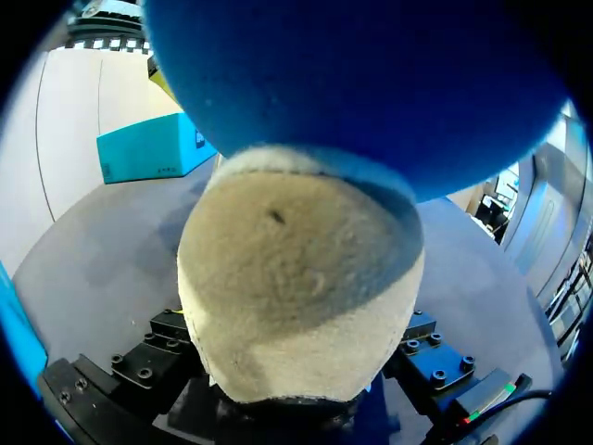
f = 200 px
Camera-to-surface at x=128, y=217 range, in metres? A rough figure will do.
Answer: About 0.22 m from the camera.
Check: the surface at x=384, y=301 nearer than 0.02 m to camera? Write 1 for yes and 0 for no.
Answer: 0
Q: distance between the surface at x=424, y=283 and the surface at x=240, y=309, in metres? A rough figure will do.
Answer: Roughly 0.19 m in a straight line.
i need the depth for the surface at x=458, y=284
Give it in metres. A rough figure will do.
Answer: It's 0.16 m away.
Say the depth of the surface at x=424, y=283. Give it in metres. A rough figure will do.
Answer: Somewhere near 0.16 m.
i need the depth for the surface at x=232, y=364
Give it in metres. A rough figure will do.
Answer: The camera is 0.04 m from the surface at x=232, y=364.
the depth at the surface at x=240, y=309, in metres? A rough figure will do.
Answer: Close to 0.04 m.
